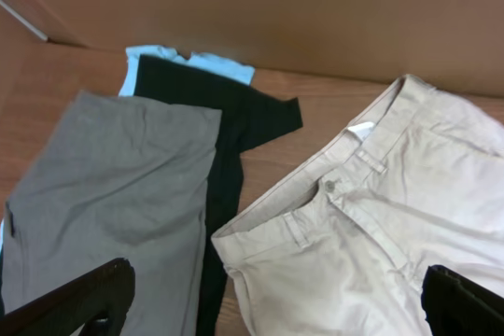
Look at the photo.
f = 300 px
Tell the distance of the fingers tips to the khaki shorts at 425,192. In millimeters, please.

430 mm

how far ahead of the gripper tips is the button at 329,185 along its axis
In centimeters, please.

34.4 cm

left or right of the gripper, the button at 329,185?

right

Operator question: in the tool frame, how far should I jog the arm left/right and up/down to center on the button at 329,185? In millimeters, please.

right: 77 mm and down: 159 mm

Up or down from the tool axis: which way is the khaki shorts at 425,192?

down

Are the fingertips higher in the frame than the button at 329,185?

no

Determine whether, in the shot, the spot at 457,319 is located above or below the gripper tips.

below

